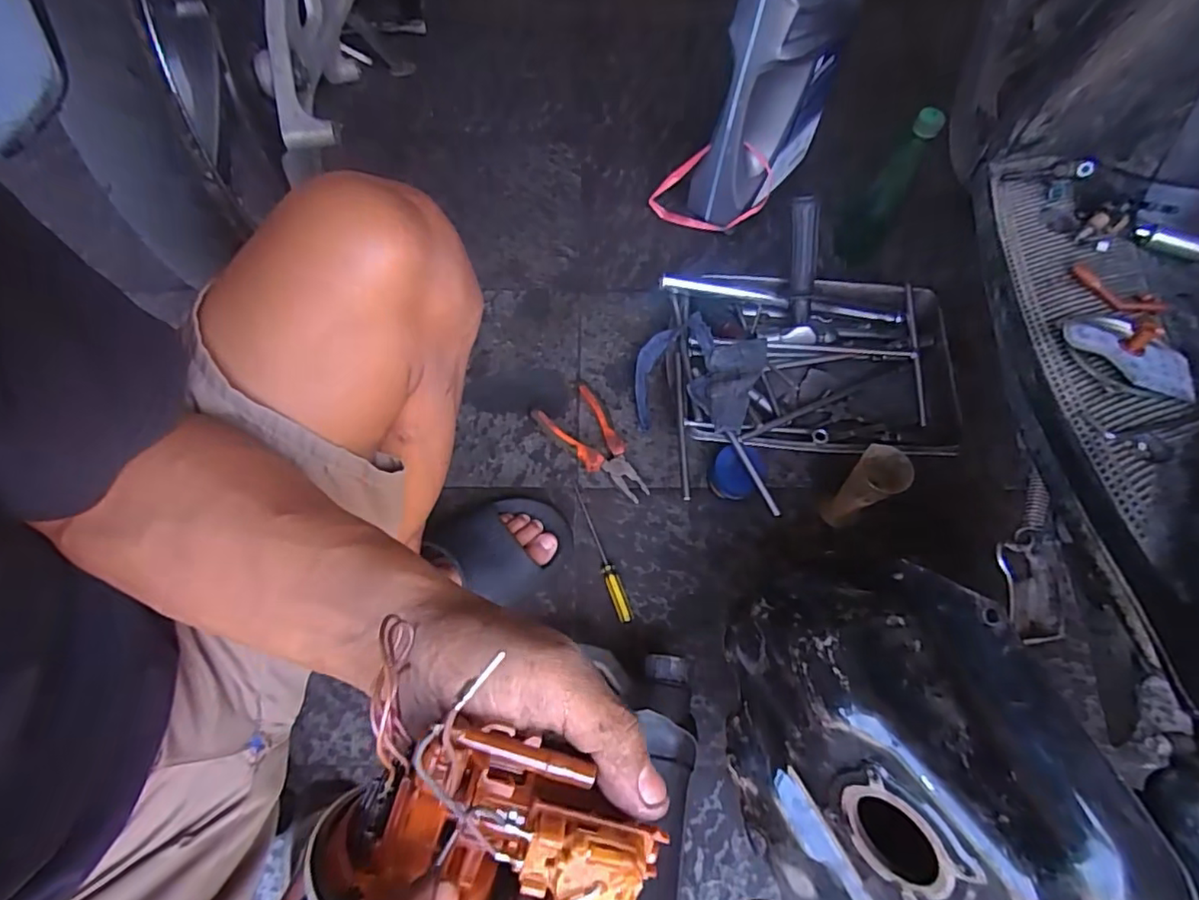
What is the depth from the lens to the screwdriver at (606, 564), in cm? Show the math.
Opposite edges: (578, 483), (628, 623)
Actual size across the line of sight ≈ 17.2 cm
Size in the image = √((628 - 578)² + (623 - 483)²) = 149 px
Focal length ≈ 600 px
Distance = focal length · actual size / size in the image = 600 · 17.2 / 149 = 69.3 cm
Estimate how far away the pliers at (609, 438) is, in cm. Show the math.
Opposite edges: (531, 412), (649, 495)
Actual size across the line of sight ≈ 17.8 cm
Size in the image = √((649 - 531)² + (495 - 412)²) = 144 px
Distance = focal length · actual size / size in the image = 600 · 17.8 / 144 = 74.2 cm
